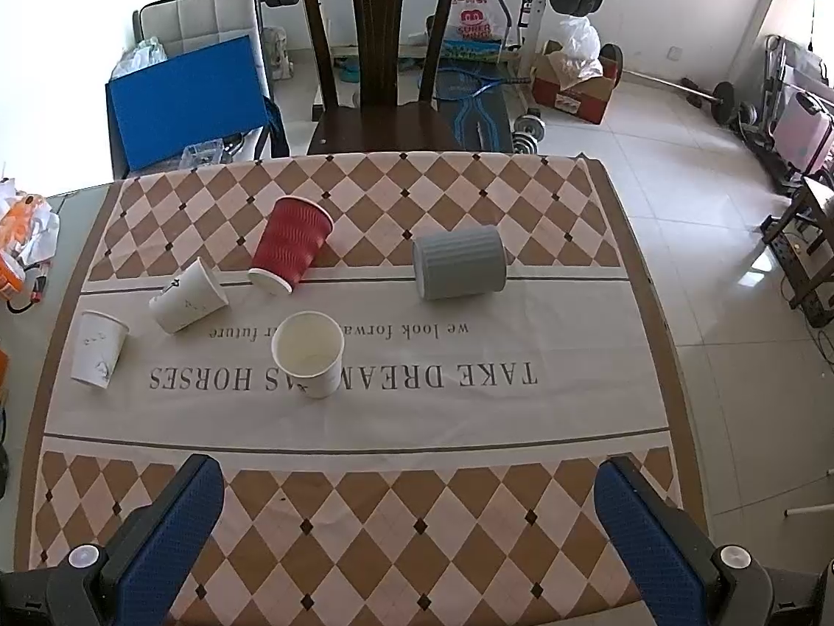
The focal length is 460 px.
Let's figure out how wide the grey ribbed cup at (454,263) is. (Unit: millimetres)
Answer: Roughly 108 millimetres.
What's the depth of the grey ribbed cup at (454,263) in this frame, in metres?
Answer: Roughly 0.527 metres.
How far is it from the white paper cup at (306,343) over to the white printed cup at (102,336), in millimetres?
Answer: Roughly 286 millimetres.
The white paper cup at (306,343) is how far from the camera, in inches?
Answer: Roughly 18.2 inches.
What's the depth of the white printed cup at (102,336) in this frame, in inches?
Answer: Roughly 19.1 inches.
